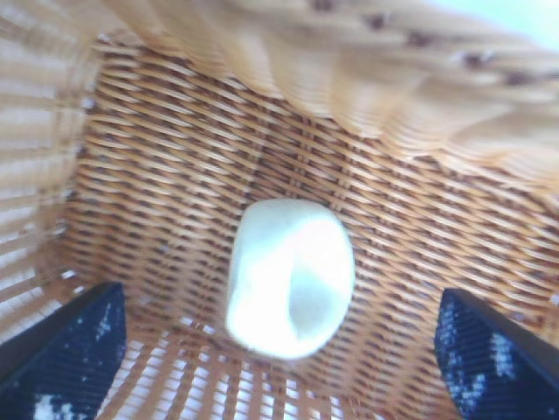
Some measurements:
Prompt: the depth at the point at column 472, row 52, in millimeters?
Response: approximately 106 millimeters

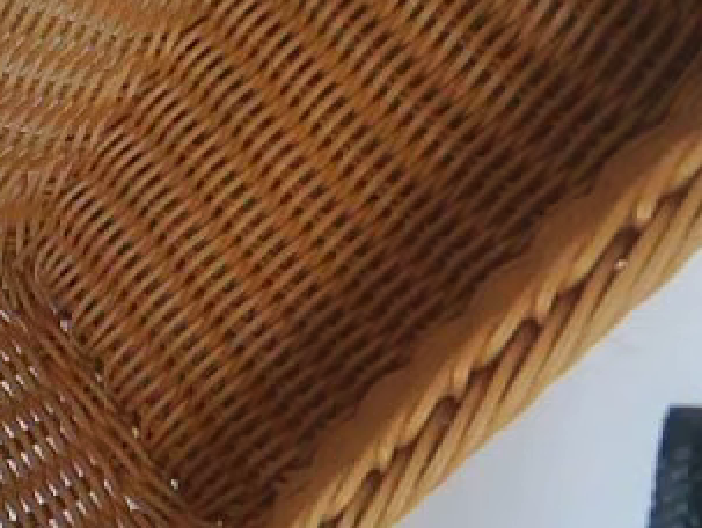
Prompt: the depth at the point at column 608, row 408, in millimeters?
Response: approximately 295 millimeters

